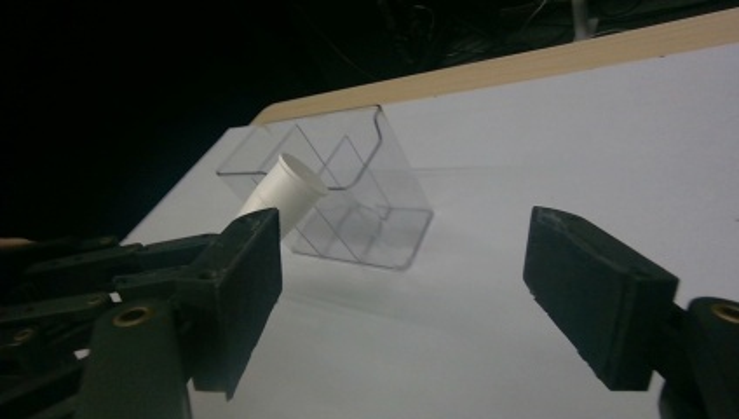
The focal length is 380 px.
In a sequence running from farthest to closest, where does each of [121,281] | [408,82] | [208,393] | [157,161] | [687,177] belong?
[157,161] → [408,82] → [208,393] → [687,177] → [121,281]

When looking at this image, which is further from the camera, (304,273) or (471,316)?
(304,273)

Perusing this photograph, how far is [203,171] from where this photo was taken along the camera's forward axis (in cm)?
57.7

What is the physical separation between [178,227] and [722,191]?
52.0 cm

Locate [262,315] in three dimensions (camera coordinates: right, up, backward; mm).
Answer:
(-24, -24, -84)

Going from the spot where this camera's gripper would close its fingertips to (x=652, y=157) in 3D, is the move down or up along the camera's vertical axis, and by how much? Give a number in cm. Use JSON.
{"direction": "up", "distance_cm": 3.9}

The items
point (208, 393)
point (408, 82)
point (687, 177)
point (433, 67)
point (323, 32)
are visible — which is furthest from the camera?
point (433, 67)

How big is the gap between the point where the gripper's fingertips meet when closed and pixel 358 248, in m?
0.166

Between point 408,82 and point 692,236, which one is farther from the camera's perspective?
point 408,82

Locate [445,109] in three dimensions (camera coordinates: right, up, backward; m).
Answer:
(0.079, 0.104, -0.394)

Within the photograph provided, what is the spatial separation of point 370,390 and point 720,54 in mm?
341

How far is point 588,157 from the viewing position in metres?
0.266

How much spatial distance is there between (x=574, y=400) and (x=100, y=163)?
4.101 ft

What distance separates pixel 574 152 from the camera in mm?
276

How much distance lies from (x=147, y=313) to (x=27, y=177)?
1.210 metres

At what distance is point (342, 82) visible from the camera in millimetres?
1624

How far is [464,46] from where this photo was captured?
185.9cm

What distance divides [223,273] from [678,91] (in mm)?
335

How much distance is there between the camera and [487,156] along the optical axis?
0.315 metres

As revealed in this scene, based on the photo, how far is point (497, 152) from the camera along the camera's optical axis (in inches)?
12.30

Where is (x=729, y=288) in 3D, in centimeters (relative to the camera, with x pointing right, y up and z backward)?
(17.0, -3.8, -17.7)

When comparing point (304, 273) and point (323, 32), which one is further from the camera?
point (323, 32)

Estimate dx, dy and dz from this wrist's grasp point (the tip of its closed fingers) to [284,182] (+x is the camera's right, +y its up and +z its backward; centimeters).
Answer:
(-4.5, 1.8, -5.1)

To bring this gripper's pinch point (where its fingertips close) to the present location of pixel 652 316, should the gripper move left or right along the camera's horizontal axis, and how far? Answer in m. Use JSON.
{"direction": "right", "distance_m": 0.041}

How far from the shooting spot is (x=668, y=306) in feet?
0.216

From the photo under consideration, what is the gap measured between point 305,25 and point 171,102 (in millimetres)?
598

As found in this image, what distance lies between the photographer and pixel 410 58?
5.685 ft
